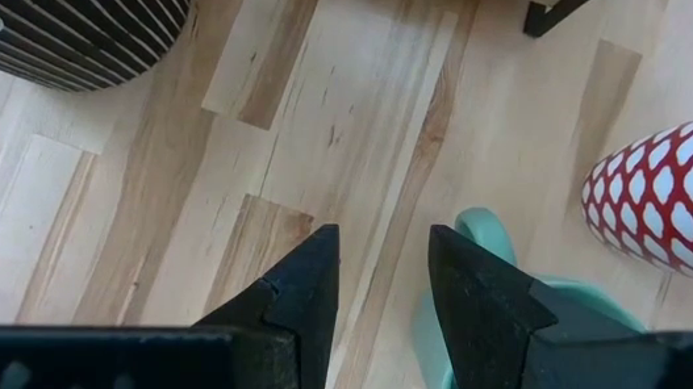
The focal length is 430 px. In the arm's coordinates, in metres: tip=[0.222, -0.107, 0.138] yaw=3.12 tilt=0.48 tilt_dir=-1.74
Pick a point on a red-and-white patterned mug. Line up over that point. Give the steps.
Red-and-white patterned mug: pixel (677, 191)
Going straight down, the gripper lands at: (349, 234)
Error right in the picture ~ 0.137 m
Error up in the picture ~ 0.020 m
Picture right, in the arm's axes = (cos(yaw), sin(yaw)) = (cos(3.12), sin(3.12)) = (-1.000, 0.022)
Picture up, in the arm's axes = (-sin(yaw), cos(yaw)) = (-0.022, -1.000)
Move = error right * picture right + error up * picture up = 0.137 * (-1.000, 0.022) + 0.020 * (-0.022, -1.000) = (-0.137, -0.017) m
Target = tip + move = (0.222, -0.107) + (-0.137, -0.017) = (0.085, -0.124) m
Length of the move = sqrt((-0.137)**2 + (-0.017)**2) = 0.138 m
Lined up before moving (within 0.02 m)? 0.138 >= 0.02, so no
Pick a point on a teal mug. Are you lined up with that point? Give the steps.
Teal mug: pixel (477, 225)
Going straight down, the gripper lands at: (349, 234)
Error right in the picture ~ 0.052 m
Error up in the picture ~ 0.005 m
Picture right, in the arm's axes = (cos(yaw), sin(yaw)) = (cos(3.12), sin(3.12)) = (-1.000, 0.022)
Picture up, in the arm's axes = (-sin(yaw), cos(yaw)) = (-0.022, -1.000)
Move = error right * picture right + error up * picture up = 0.052 * (-1.000, 0.022) + 0.005 * (-0.022, -1.000) = (-0.052, -0.004) m
Target = tip + move = (0.222, -0.107) + (-0.052, -0.004) = (0.170, -0.111) m
Length of the move = sqrt((-0.052)**2 + (-0.004)**2) = 0.052 m
Lined up (within 0.02 m)? 0.052 >= 0.02, so no
